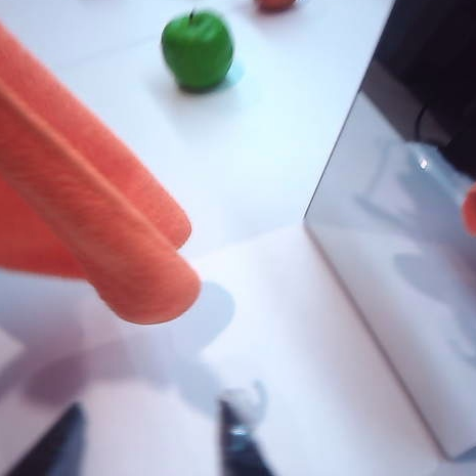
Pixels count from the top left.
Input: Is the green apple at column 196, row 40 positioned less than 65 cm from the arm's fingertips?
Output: Yes
